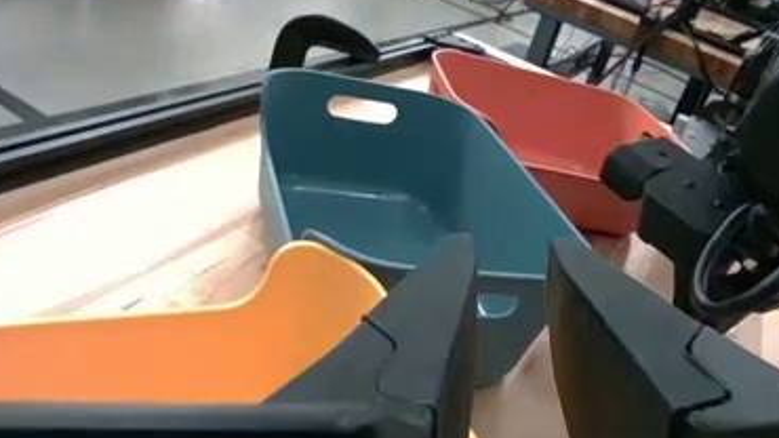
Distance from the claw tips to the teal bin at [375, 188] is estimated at 15 inches.
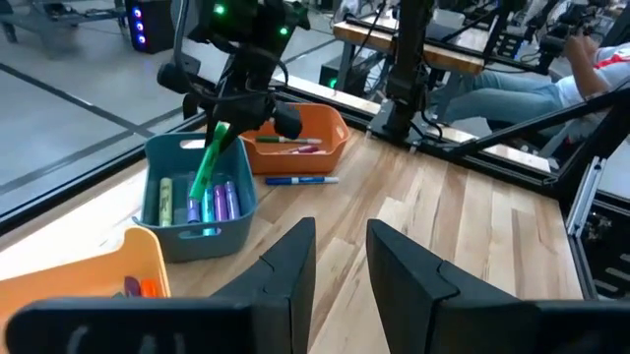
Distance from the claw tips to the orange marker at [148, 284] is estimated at 13 inches.
